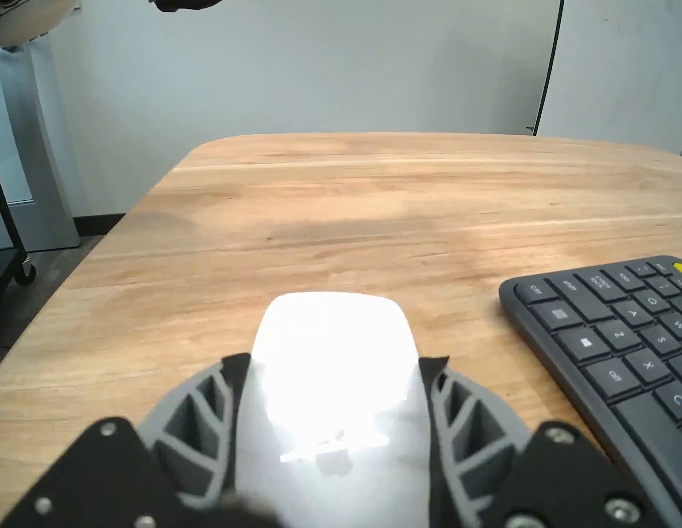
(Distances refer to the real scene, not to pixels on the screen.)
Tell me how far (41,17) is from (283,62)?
1.565 metres

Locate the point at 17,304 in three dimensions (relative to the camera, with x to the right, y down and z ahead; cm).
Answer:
(-128.3, 15.8, 121.8)

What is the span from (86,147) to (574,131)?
7.884ft

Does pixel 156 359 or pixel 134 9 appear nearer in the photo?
pixel 156 359

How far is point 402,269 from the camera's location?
20.3 cm

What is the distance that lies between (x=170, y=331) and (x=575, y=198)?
0.357 meters

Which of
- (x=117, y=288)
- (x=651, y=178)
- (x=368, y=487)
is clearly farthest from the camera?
(x=651, y=178)

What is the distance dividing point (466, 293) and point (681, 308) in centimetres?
10.6

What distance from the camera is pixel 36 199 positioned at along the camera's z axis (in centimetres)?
145.2

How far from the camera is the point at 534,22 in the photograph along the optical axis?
1.626 metres

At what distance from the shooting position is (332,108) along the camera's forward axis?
168.0 cm

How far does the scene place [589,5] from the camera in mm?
1362

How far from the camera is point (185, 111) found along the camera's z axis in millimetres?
1551

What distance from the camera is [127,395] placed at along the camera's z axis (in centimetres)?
12.2

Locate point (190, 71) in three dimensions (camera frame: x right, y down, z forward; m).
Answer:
(-0.654, -0.848, 1.469)

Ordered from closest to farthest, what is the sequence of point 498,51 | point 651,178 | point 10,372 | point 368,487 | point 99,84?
point 368,487
point 10,372
point 651,178
point 99,84
point 498,51

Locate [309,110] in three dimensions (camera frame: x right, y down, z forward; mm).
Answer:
(-148, -732, 1666)

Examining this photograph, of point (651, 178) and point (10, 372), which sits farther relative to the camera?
point (651, 178)

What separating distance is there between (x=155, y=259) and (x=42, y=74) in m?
1.851

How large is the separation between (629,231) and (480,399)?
277mm

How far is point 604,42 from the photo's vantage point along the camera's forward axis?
1462 millimetres

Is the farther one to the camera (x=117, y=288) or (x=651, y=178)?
(x=651, y=178)

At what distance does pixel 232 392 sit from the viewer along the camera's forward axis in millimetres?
95
